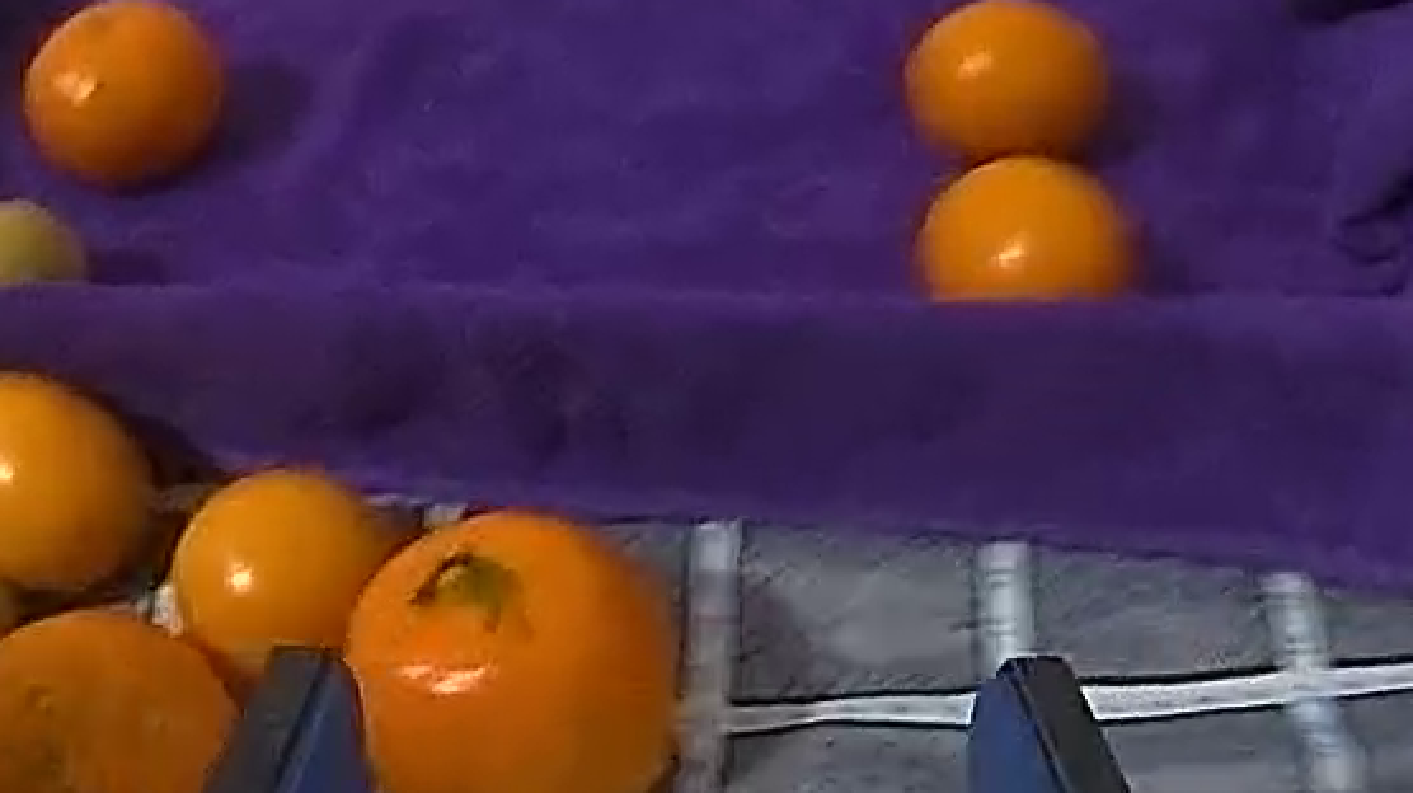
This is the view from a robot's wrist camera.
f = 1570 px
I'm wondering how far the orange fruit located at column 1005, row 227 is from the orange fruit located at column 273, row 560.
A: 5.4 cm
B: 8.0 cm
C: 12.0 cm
C
